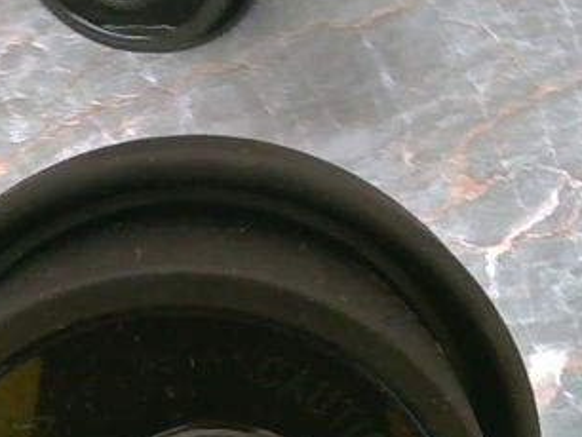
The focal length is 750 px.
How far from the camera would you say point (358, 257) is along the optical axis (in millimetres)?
86

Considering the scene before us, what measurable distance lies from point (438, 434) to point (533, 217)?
223 millimetres

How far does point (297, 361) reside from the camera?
0.077m

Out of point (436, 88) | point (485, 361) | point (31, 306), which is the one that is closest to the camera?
point (31, 306)

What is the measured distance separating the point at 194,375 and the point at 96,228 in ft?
0.066

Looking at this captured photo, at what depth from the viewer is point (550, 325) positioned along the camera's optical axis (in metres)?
0.294

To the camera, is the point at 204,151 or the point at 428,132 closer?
the point at 204,151

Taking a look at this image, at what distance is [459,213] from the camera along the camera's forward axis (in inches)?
11.38

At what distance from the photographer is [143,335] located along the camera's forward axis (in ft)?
0.247

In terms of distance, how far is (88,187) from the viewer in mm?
83

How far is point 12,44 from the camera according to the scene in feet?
0.951

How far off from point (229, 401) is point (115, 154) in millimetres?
30

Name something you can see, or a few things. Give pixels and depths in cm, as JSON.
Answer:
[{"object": "takeout coffee", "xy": [189, 428], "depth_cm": 7.7}]

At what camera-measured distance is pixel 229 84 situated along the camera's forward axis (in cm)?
28.6

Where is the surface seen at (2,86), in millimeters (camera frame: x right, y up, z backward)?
(-118, 54, -293)

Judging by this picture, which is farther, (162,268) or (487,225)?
(487,225)

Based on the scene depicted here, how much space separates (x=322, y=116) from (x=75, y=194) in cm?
21.0

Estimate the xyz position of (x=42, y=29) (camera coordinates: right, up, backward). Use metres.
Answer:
(-0.099, 0.076, -0.288)
